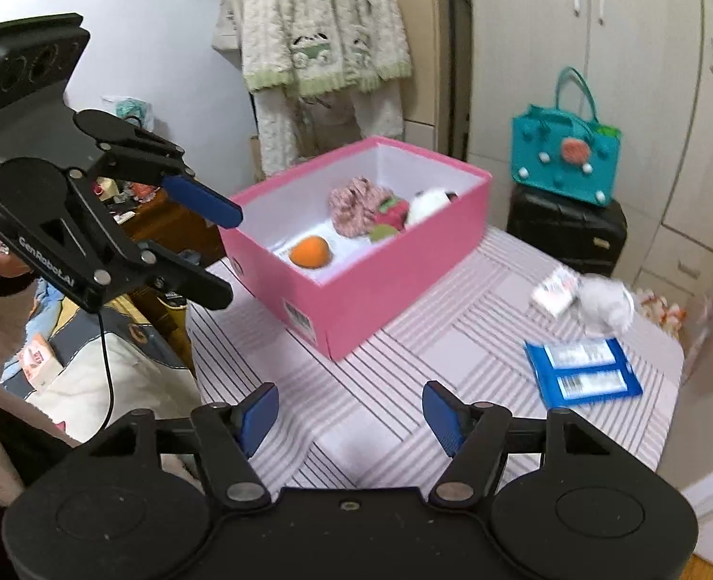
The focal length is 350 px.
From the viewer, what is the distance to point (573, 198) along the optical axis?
82.1cm

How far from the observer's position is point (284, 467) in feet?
0.912

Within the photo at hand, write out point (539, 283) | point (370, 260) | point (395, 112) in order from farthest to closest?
1. point (395, 112)
2. point (539, 283)
3. point (370, 260)

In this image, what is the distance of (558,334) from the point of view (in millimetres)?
361

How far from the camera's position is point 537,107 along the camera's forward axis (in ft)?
2.701

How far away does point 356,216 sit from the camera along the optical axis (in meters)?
0.503

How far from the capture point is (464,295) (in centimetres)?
41.4

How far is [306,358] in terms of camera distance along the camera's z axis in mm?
360

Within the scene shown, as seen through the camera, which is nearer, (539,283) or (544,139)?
(539,283)

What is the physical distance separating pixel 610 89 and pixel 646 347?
80.8 centimetres

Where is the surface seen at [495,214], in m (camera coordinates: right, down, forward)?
(0.492, -0.272, 1.171)

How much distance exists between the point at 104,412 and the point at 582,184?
1238 mm

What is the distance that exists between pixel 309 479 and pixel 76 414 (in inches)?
23.65

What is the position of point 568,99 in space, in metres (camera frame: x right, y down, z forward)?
(0.614, -0.563, 0.784)

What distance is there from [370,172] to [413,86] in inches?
34.15

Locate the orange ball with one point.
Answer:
(310,251)

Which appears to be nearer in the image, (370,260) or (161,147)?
(161,147)

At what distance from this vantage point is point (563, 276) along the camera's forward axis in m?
0.399
